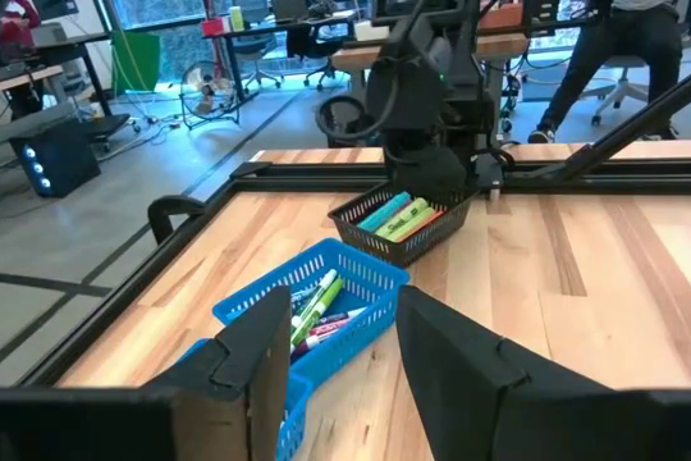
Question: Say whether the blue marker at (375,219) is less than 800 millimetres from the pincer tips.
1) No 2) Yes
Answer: 2) Yes

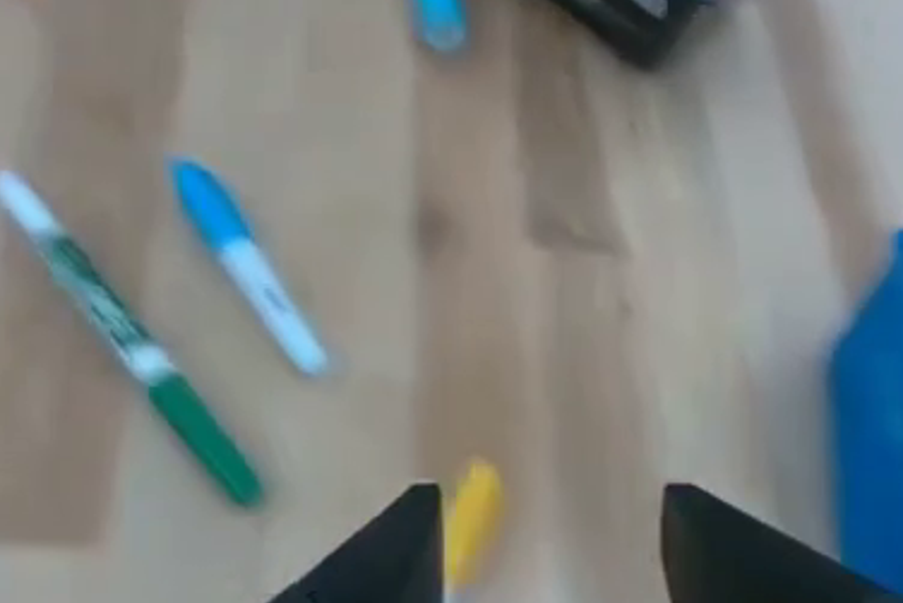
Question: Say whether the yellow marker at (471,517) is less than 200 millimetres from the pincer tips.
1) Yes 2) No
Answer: 1) Yes

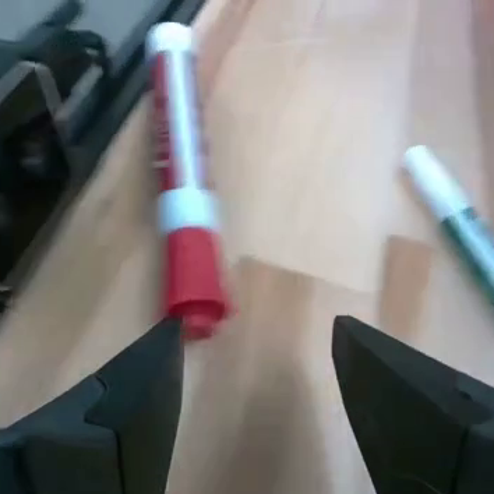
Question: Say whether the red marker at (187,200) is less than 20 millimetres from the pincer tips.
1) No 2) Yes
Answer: 1) No

